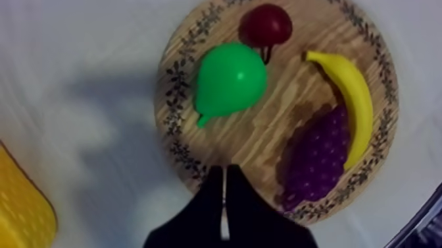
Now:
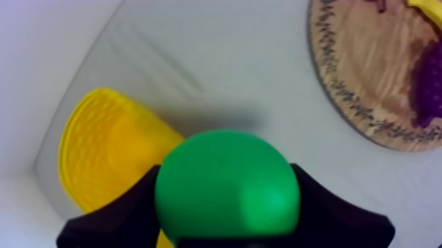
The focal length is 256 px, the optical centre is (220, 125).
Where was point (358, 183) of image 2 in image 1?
out of view
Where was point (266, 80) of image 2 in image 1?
[102, 130]
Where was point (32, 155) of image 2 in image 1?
out of view
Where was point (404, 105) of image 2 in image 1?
[270, 177]
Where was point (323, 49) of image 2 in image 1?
[168, 104]
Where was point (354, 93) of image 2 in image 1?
[200, 162]
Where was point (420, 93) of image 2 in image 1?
[290, 171]
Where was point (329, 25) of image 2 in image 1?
[182, 75]
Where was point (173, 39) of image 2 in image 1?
[23, 67]
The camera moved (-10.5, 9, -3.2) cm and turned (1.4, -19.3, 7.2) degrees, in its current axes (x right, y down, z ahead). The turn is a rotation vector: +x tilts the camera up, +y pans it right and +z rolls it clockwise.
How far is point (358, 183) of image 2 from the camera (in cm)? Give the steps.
In image 1: out of view, so can't triangulate
Depth ≈ 33.9 cm
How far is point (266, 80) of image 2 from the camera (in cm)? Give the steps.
In image 1: (102, 130)
Lens distortion: too large to triangulate
Depth ≈ 35.4 cm
